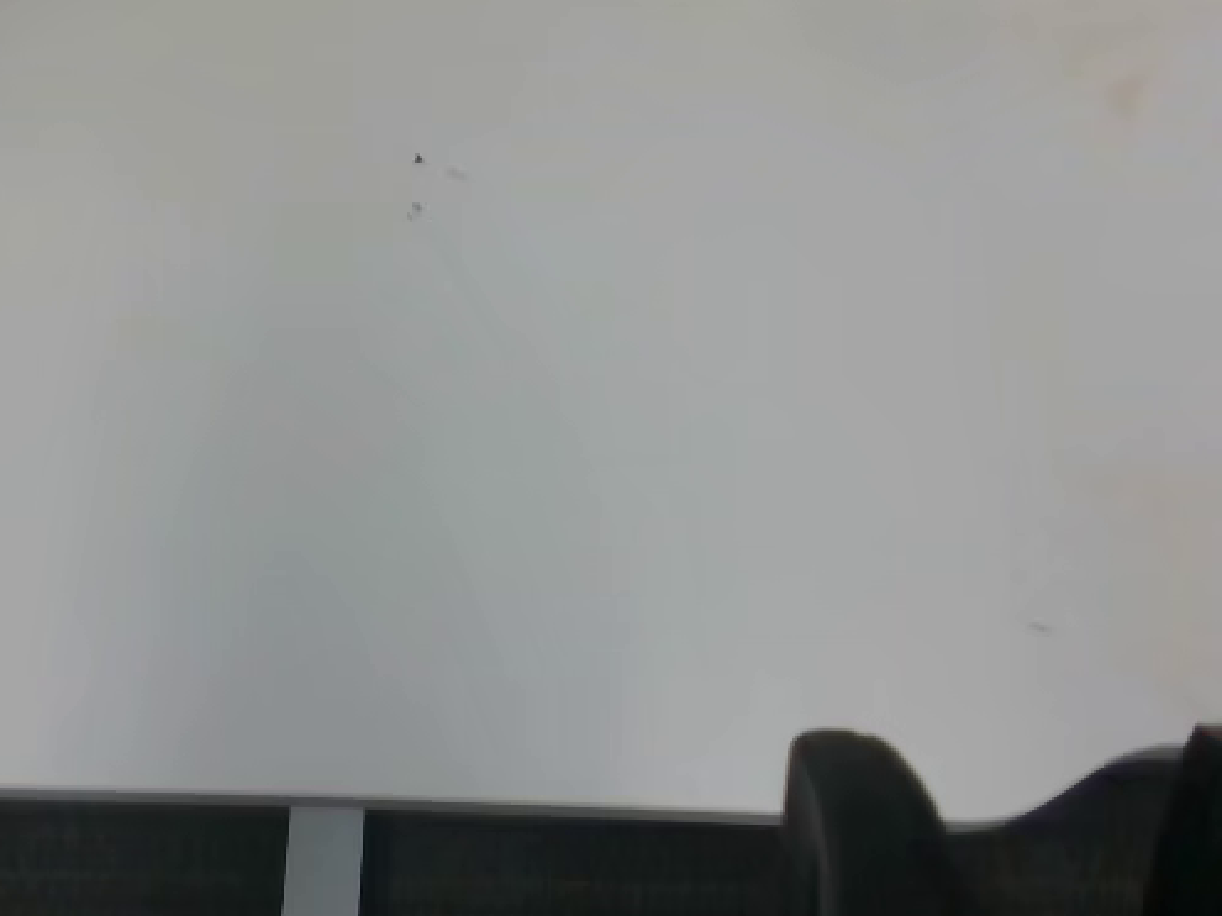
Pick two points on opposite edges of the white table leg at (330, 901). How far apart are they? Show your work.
Real span ~ 6.3 cm
Edge pixels: (284, 900), (358, 903)
Apparent span = sqrt((358 - 284)**2 + (903 - 900)**2) = 74 px
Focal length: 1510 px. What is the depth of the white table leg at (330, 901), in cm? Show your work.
Distance from the camera = focal length * real span / apparent span = 1510 * 6.3 / 74 = 128.6 cm
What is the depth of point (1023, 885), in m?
1.29
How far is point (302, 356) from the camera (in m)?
0.53
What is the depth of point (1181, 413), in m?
0.52
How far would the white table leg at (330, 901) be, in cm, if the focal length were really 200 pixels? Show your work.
Distance from the camera = focal length * real span / apparent span = 200 * 6.3 / 74 = 17.0 cm
